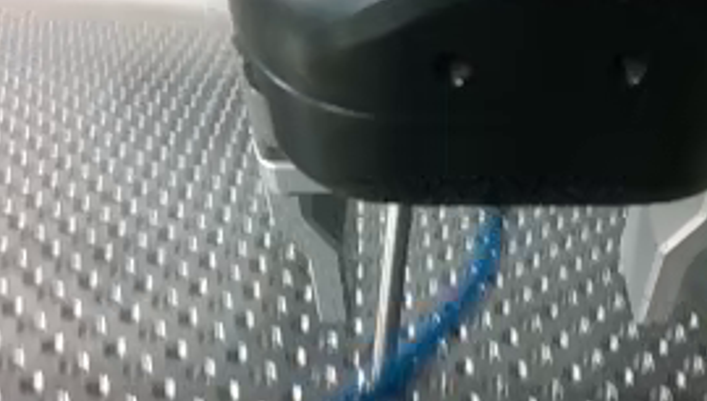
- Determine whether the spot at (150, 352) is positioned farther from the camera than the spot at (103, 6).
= No
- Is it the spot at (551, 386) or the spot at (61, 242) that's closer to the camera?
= spot at (551, 386)
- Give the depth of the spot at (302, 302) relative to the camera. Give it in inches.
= 12.2
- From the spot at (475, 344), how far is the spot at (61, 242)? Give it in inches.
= 6.8
